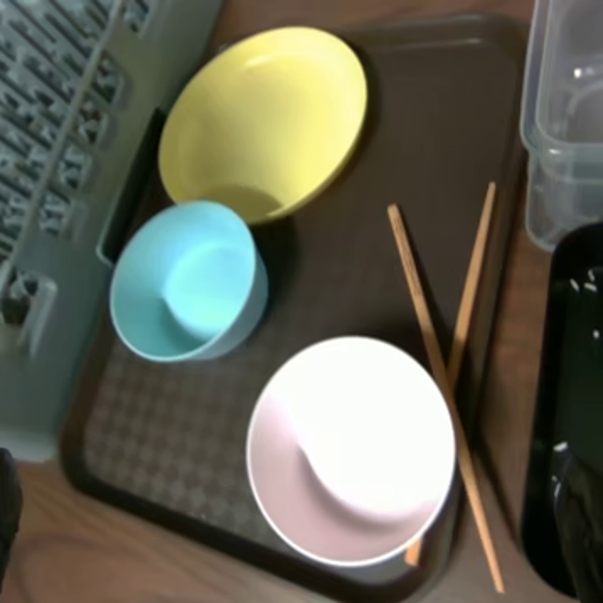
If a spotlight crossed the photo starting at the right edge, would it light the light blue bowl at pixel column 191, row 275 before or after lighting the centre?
After

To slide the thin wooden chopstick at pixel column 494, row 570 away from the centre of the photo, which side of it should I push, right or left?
Left

